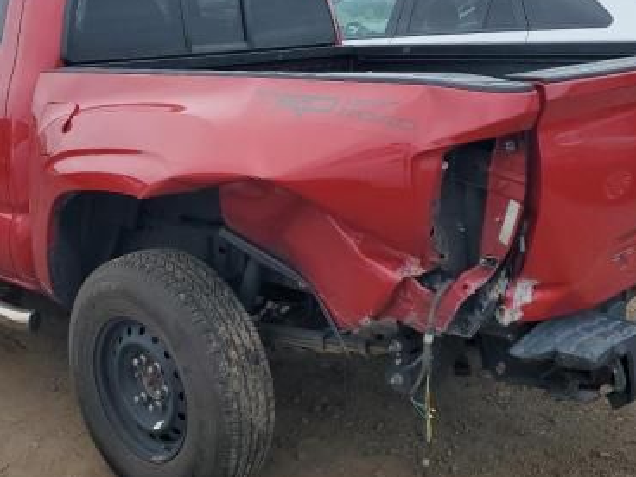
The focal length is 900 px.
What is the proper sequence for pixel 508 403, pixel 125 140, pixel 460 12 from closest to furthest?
1. pixel 125 140
2. pixel 508 403
3. pixel 460 12

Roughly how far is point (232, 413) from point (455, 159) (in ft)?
3.35

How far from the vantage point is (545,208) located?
2.33 meters

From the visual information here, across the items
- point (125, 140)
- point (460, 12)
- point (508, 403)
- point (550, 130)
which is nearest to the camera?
point (550, 130)

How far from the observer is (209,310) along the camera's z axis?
9.10ft

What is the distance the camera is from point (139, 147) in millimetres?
2833

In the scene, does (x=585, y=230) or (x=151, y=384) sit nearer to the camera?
(x=585, y=230)

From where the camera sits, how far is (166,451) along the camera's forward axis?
304cm

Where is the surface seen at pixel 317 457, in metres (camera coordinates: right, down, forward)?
(-0.01, 0.82, 3.46)

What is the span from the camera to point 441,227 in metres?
2.43

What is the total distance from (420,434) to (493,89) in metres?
1.86

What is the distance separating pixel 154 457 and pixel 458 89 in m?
1.66

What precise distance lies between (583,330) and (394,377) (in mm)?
529

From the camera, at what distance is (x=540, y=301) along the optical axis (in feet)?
8.02

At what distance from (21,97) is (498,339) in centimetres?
194

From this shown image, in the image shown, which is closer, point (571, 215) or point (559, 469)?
point (571, 215)

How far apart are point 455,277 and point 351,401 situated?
1.54 meters

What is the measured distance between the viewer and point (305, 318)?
125 inches

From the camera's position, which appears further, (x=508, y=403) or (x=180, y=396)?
(x=508, y=403)

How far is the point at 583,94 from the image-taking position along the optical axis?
2301 millimetres

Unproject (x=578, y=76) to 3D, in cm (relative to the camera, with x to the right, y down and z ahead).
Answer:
(65, -41, 231)

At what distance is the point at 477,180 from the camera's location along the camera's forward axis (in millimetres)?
2379

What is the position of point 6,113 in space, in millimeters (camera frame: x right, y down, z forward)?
(-1189, -477, 3342)
